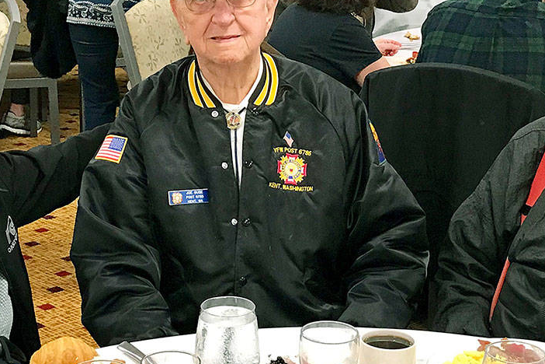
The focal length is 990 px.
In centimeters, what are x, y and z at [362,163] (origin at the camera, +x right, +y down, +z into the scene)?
(20, -4, 219)

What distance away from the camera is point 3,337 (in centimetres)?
203

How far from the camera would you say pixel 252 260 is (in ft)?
6.94

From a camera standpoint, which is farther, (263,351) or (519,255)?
(519,255)

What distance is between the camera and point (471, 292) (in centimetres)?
215

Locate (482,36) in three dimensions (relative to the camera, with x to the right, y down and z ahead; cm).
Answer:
(68, -47, 322)

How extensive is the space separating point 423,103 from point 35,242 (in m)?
2.45

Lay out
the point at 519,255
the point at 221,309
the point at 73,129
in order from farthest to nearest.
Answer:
the point at 73,129 → the point at 519,255 → the point at 221,309

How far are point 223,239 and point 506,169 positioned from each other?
639 millimetres

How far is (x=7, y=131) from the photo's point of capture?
600cm

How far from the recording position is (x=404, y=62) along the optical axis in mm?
4202

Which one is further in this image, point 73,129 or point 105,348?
point 73,129

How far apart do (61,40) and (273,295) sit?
3120mm

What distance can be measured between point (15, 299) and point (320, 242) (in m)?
0.67

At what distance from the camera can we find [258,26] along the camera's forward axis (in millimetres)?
2178

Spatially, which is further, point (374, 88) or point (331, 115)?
point (374, 88)

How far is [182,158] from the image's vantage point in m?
2.15

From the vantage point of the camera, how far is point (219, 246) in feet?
6.94

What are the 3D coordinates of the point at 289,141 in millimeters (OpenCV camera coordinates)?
(38, -89, 2159)

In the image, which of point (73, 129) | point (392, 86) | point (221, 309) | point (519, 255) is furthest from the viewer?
point (73, 129)

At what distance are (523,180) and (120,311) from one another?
2.97 ft

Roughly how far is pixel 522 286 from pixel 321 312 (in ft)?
1.41

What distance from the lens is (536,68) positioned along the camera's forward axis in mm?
3193
